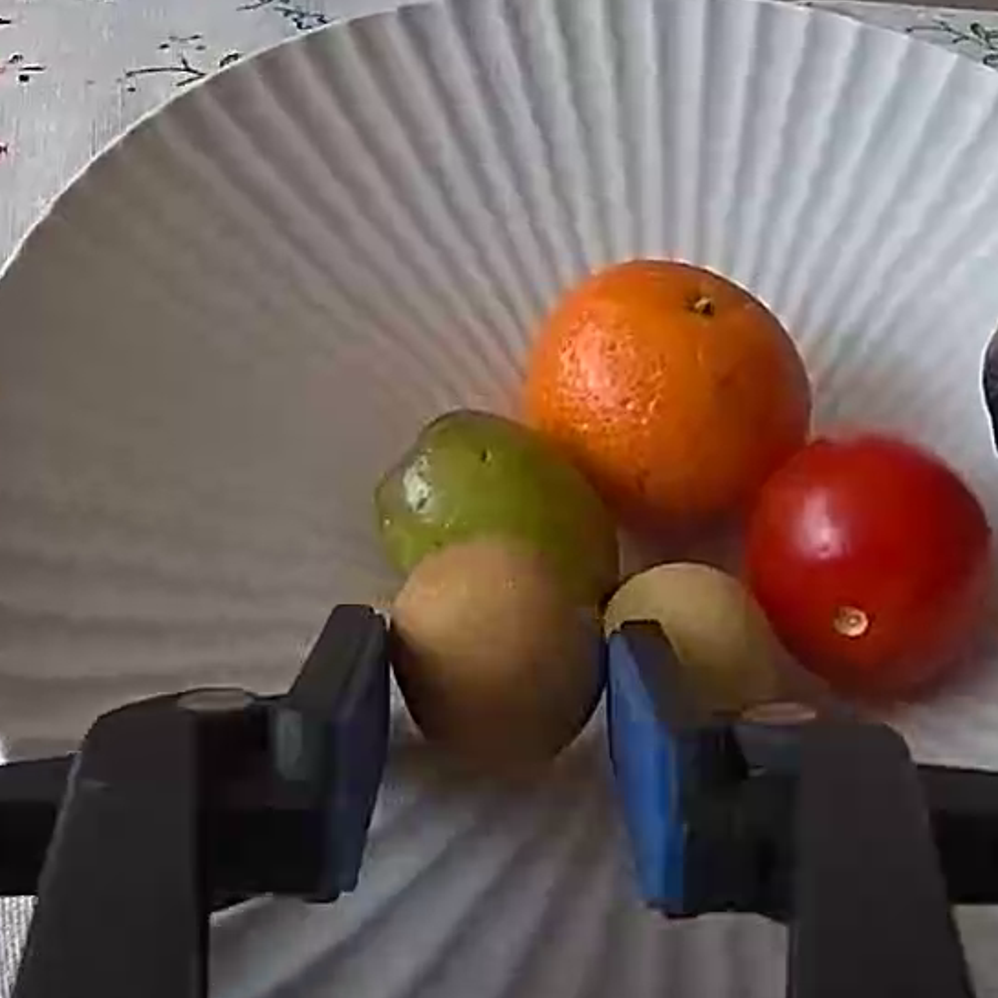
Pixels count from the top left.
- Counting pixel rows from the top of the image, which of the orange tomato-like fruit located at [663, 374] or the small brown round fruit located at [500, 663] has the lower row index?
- The orange tomato-like fruit.
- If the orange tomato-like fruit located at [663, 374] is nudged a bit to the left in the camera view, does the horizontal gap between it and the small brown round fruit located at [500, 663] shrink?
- Yes.
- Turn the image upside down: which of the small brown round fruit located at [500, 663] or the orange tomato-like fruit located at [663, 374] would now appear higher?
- The small brown round fruit.
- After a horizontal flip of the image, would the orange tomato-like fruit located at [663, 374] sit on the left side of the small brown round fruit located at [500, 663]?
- Yes.
